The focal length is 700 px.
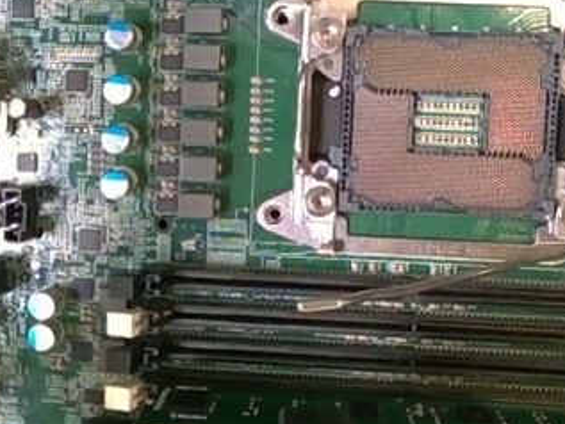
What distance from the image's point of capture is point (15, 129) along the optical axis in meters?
0.202

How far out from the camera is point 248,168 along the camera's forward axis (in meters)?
0.200

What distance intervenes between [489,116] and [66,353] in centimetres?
14.0

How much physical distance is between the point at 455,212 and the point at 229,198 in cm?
6.4

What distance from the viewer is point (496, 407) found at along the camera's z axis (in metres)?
0.197

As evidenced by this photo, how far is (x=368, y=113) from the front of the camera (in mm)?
195

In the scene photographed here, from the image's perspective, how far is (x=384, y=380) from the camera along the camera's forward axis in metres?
0.205

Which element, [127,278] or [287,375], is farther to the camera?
[287,375]

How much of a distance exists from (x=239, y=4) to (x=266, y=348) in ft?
0.323

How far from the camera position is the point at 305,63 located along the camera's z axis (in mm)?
192

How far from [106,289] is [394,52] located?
0.349 ft

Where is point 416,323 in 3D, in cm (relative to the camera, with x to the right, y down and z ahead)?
(3.8, 3.1, 20.2)

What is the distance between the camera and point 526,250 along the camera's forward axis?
0.652ft

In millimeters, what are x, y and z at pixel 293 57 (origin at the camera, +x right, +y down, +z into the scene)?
(3, -44, 196)

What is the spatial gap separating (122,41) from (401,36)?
7.7 cm

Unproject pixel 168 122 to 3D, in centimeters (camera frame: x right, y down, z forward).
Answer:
(-3.3, -2.6, 20.0)

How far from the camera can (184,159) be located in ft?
0.644

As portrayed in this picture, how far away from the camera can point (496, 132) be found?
19.4 centimetres

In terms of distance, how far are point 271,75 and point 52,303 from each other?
0.090 metres
